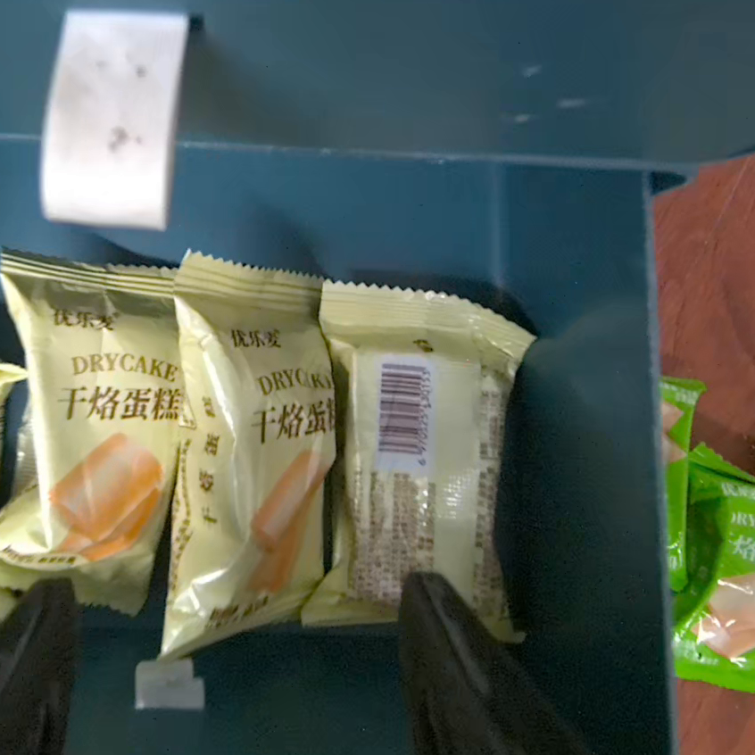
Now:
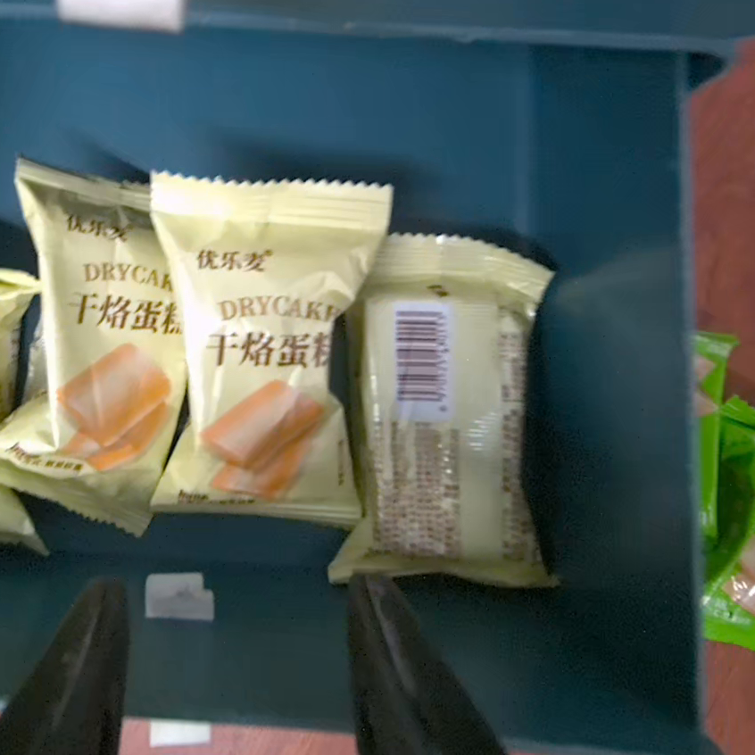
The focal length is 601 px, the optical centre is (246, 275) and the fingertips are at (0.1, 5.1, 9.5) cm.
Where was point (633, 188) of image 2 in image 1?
[604, 269]
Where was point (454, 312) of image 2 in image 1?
[438, 368]
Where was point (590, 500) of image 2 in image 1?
[562, 549]
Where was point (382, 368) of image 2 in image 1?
[365, 418]
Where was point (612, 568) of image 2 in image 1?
[584, 615]
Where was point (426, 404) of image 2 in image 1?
[406, 456]
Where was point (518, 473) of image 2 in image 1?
[491, 530]
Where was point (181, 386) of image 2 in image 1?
[171, 470]
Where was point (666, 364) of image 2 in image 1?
[637, 427]
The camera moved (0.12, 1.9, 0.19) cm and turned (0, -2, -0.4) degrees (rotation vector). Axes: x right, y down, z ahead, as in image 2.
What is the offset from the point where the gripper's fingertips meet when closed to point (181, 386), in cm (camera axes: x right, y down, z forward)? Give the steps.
Match in image 1: (171, 470)
Lens distortion: small, but non-square pixels can throw off triangulation
Depth by eye ≈ 14.6 cm
Right of the camera ≈ -1.6 cm
Down from the camera ≈ 2.5 cm
Offset = (right, down, depth) − fingertips = (-1.6, 2.5, 14.6) − (0.1, 5.1, 9.5) = (-1.7, -2.6, 5.1) cm
Between the fingers? no
